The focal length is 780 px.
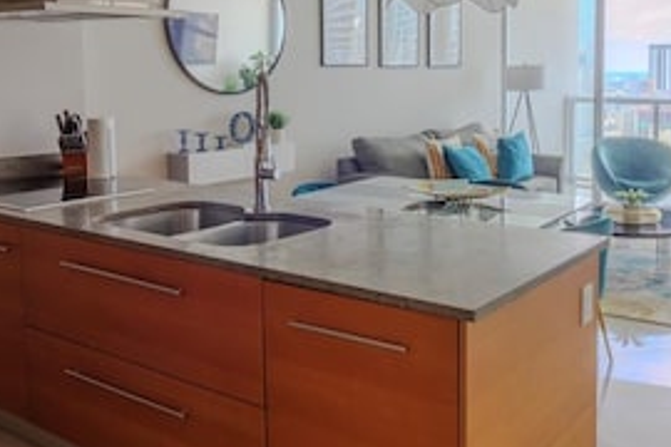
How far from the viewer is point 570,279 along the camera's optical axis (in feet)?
6.65

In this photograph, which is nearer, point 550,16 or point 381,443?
point 381,443

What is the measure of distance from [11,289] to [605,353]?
8.07 ft

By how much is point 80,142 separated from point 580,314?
2280 mm

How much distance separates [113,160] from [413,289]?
2.19 m

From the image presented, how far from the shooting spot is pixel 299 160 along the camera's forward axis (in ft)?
17.6

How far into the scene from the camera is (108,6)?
121 inches

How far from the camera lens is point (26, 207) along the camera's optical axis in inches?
115

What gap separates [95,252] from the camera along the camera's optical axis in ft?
8.25

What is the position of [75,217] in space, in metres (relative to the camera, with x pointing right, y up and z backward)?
(-0.84, 0.03, -2.76)

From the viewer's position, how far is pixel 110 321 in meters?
2.51

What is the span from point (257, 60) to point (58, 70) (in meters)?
1.47

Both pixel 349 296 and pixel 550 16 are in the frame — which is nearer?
pixel 349 296

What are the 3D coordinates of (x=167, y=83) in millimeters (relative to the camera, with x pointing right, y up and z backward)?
(-911, 796, -4491)

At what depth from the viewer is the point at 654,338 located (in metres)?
3.72

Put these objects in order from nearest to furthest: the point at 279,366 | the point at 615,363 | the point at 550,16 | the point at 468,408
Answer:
the point at 468,408 < the point at 279,366 < the point at 615,363 < the point at 550,16

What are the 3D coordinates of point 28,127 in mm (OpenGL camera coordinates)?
(-1329, 440, -3683)

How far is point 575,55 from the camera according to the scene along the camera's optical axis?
7430 millimetres

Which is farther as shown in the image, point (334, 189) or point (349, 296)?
point (334, 189)

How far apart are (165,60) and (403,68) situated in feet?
7.64

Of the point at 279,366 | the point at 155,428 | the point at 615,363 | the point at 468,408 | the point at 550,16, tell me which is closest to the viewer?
the point at 468,408

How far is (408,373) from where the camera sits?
174 centimetres

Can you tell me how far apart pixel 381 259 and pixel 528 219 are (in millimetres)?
1841
